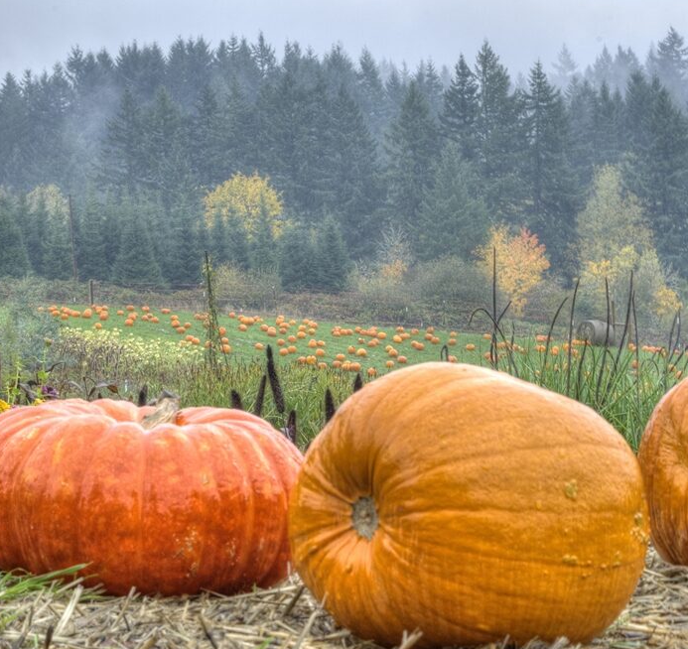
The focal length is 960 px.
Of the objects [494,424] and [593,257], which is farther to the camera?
[593,257]

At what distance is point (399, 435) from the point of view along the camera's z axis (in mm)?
2335

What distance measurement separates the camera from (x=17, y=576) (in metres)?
3.13

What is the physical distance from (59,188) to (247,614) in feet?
233

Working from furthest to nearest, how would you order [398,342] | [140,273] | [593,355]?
[140,273]
[398,342]
[593,355]

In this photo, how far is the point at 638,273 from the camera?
124 feet

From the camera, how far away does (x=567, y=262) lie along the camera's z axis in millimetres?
50123

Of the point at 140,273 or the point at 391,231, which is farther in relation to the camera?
the point at 391,231

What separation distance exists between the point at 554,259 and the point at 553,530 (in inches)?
1959

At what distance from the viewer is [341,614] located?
7.85ft

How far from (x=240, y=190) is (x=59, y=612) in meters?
56.5

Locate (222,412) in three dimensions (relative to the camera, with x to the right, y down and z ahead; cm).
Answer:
(-42, 31, 337)

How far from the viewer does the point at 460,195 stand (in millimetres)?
47527

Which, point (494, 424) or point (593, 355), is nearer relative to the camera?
point (494, 424)

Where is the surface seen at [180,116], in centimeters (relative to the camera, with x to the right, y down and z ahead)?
(-1074, -1363, 6320)

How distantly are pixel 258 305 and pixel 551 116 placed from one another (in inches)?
1119

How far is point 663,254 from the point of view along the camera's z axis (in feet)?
158

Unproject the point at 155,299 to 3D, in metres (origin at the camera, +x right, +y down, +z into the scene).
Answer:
(-6.43, -0.86, 32.87)

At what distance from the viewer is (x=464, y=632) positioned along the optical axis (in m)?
2.27

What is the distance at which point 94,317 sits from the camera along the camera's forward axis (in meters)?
24.8

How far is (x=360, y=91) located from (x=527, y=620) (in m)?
77.8

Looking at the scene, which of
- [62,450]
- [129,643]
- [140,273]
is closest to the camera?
[129,643]

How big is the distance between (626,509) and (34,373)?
9.57 meters
